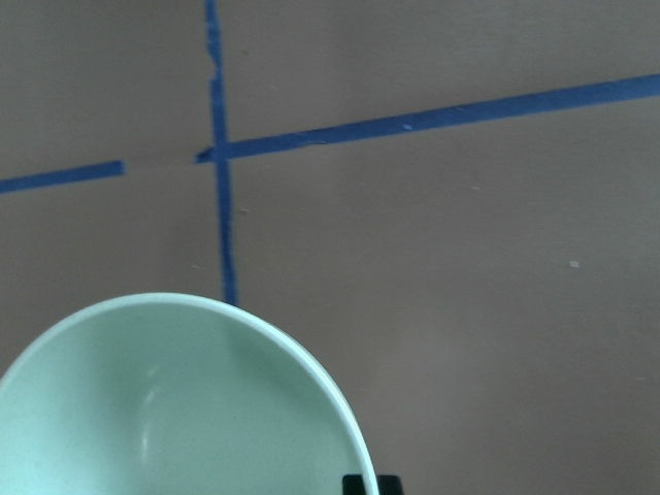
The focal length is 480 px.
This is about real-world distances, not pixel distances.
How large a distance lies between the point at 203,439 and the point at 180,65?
0.224 m

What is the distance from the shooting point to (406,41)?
257mm

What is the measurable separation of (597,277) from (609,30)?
0.390ft

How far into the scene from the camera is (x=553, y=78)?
0.769ft

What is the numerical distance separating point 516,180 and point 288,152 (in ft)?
0.411

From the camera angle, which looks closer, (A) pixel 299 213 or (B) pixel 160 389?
(B) pixel 160 389

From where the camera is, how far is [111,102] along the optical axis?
12.42 inches

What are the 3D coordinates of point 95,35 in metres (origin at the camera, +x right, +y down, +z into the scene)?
(-0.159, -0.142, 0.321)

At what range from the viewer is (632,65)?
0.224 m

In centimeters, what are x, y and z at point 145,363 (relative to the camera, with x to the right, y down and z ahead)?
(-7.2, 4.6, 18.6)

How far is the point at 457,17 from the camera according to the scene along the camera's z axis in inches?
9.80

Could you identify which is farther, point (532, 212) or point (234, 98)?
point (234, 98)

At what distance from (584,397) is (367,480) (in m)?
0.127

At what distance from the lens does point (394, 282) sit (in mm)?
255

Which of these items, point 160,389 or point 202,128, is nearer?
point 160,389

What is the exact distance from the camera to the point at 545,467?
0.744ft

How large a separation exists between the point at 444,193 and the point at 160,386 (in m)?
0.163

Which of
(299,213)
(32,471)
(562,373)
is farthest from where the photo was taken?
(299,213)

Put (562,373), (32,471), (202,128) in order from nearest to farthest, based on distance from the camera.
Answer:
(32,471)
(562,373)
(202,128)

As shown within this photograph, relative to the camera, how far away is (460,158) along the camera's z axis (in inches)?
9.72

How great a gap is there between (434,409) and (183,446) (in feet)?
0.406

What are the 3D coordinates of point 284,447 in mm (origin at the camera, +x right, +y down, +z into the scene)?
(-18, 79, 187)

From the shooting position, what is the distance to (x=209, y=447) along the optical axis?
0.625 feet
